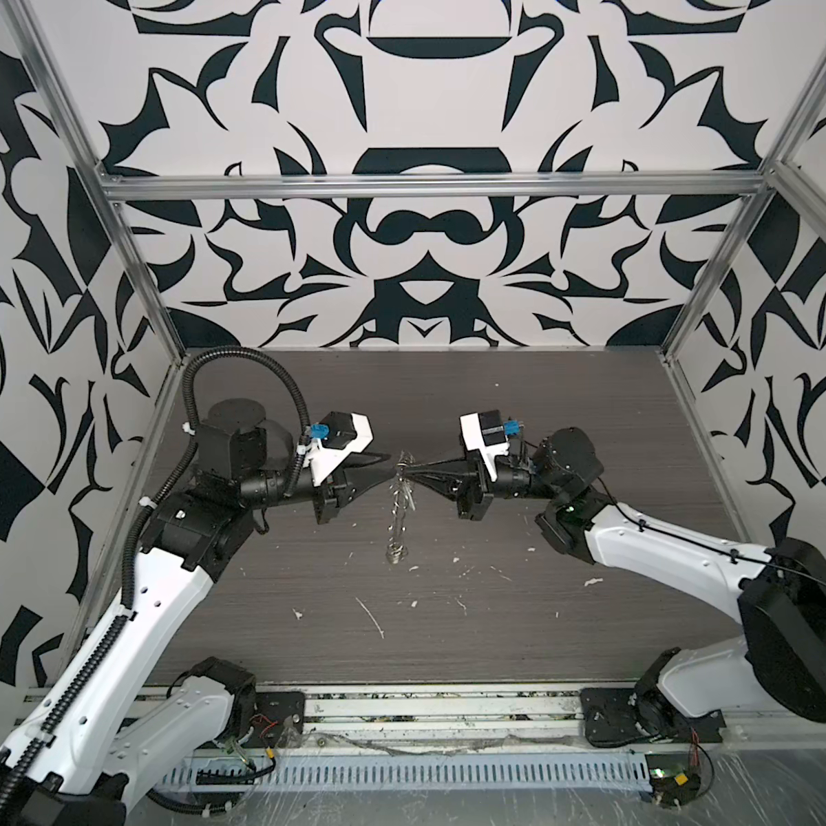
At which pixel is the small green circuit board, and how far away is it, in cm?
(674, 780), 71.6 cm
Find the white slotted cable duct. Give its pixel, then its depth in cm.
(534, 767), 72.5 cm
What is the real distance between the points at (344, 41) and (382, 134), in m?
0.147
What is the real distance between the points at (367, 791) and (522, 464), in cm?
49.4
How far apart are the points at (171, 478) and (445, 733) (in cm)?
53.6
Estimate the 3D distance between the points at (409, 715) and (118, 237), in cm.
98.9
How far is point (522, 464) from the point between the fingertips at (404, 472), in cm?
14.5
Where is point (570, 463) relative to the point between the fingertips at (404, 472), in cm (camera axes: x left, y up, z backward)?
-18.7, 1.8, 6.4
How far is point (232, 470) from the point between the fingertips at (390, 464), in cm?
20.1
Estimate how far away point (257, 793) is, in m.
0.701
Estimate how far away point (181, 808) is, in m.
0.690
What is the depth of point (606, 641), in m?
0.832
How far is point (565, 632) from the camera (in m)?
0.847
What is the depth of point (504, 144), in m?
0.912
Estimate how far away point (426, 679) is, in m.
0.793
